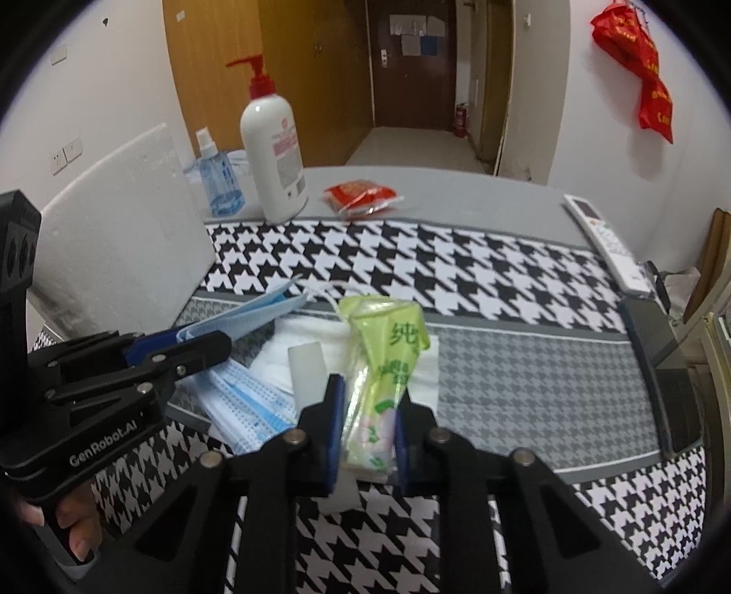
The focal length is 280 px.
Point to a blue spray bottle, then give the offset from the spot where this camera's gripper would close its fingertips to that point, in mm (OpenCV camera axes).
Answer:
(219,178), offset (-194, -210, 173)

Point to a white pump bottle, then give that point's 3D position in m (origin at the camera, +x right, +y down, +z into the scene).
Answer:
(273,155), at (-0.093, -0.157, 0.240)

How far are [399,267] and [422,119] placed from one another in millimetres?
3656

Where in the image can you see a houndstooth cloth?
(457, 265)

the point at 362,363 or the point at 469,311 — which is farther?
the point at 469,311

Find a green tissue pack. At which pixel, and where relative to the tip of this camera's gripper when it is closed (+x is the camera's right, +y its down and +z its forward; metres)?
(384,360), offset (0.006, -0.017, -0.022)

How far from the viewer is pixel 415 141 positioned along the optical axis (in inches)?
104.30

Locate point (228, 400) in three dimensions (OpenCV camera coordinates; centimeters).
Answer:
(-7.7, 5.0, 13.7)

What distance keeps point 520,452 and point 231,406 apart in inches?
5.47

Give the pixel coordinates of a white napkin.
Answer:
[310, 338]

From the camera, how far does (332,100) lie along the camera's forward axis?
5.505 ft

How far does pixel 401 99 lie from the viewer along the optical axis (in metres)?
2.751

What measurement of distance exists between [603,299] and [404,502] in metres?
0.255

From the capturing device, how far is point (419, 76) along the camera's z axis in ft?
8.058

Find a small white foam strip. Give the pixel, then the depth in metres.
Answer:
(306, 370), 0.156 metres

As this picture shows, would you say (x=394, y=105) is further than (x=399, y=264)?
Yes

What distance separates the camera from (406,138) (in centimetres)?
275.0

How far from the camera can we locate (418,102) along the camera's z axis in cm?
273.7

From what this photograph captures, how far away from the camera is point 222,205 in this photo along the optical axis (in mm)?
327

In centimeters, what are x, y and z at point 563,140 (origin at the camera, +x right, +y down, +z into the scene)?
(80.1, -69.3, 76.2)

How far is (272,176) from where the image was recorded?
255mm

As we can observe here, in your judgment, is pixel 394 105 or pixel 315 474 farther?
pixel 394 105

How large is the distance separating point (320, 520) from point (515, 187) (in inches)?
17.45
